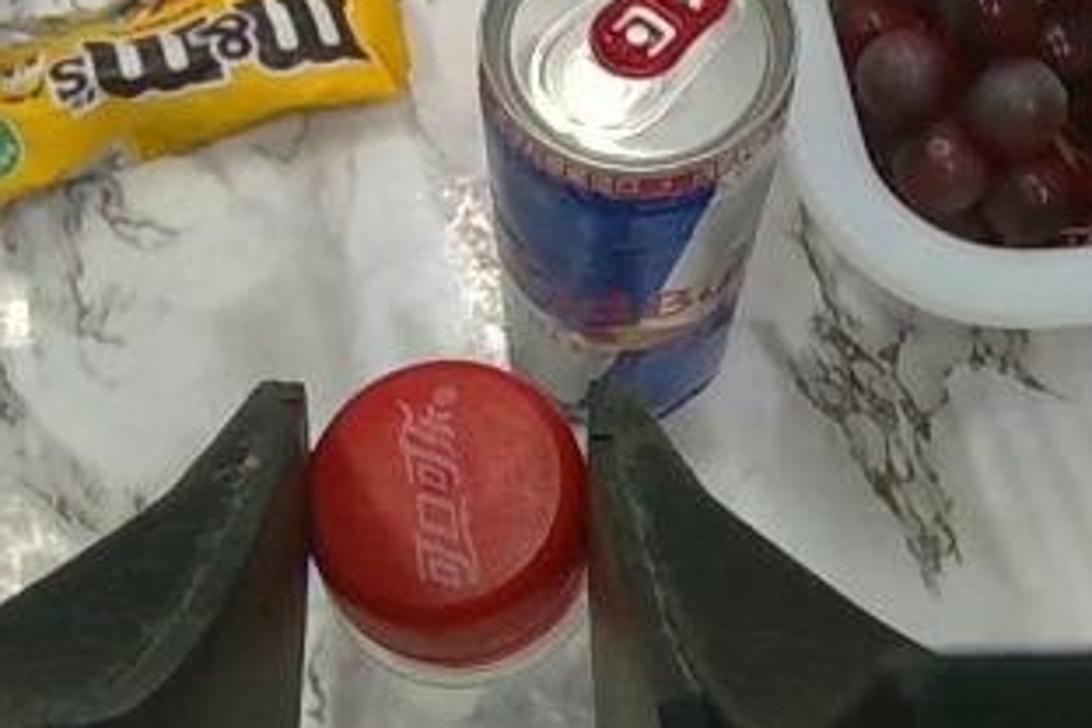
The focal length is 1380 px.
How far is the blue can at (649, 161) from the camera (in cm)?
22.8
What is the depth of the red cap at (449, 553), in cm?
13.3
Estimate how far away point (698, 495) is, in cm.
11.0
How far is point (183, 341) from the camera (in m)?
0.346
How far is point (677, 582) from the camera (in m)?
0.092
